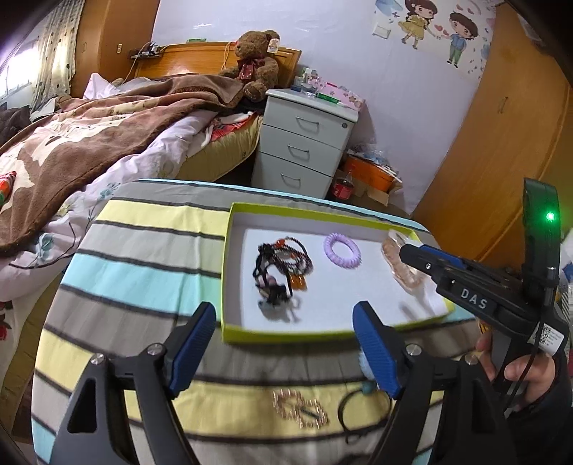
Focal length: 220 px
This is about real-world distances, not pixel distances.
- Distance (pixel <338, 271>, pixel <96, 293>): 27.0cm
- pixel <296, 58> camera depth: 92.3cm
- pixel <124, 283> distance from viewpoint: 17.6cm
